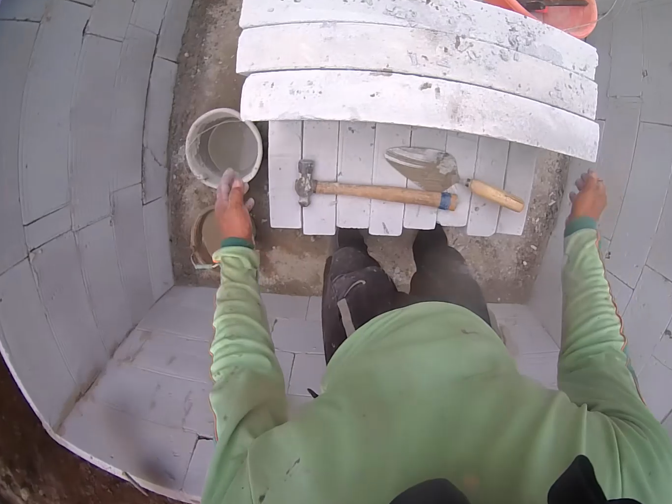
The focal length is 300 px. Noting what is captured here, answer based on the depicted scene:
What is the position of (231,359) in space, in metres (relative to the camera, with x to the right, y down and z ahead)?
(-0.145, 0.142, 0.375)

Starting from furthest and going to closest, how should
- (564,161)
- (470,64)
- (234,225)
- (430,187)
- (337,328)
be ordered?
1. (564,161)
2. (430,187)
3. (337,328)
4. (234,225)
5. (470,64)

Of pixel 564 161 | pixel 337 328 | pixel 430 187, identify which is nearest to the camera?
pixel 337 328

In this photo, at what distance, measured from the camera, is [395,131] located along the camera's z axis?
0.586 m

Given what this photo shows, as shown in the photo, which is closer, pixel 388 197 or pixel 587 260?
pixel 587 260

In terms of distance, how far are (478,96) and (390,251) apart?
0.948 meters

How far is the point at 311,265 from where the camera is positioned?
1.337 metres

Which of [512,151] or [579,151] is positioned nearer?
[579,151]

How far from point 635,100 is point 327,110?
122.7 centimetres

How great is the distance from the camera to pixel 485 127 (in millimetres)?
380

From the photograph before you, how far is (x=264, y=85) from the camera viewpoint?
1.264ft

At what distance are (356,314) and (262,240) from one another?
0.866m

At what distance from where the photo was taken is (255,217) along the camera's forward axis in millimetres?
1267

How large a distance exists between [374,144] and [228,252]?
360mm

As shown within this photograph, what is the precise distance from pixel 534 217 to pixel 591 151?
0.942m

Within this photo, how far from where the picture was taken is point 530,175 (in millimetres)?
578

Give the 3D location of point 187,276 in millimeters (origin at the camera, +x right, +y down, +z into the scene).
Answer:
(-723, 112, 1330)

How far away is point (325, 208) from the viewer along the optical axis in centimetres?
66.9

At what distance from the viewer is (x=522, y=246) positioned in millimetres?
1238

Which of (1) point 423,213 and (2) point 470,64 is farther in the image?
(1) point 423,213

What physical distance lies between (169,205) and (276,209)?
85.8cm

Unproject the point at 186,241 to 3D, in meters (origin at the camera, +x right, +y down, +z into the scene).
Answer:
(-0.707, -0.050, 1.296)

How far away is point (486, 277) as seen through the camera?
4.359ft
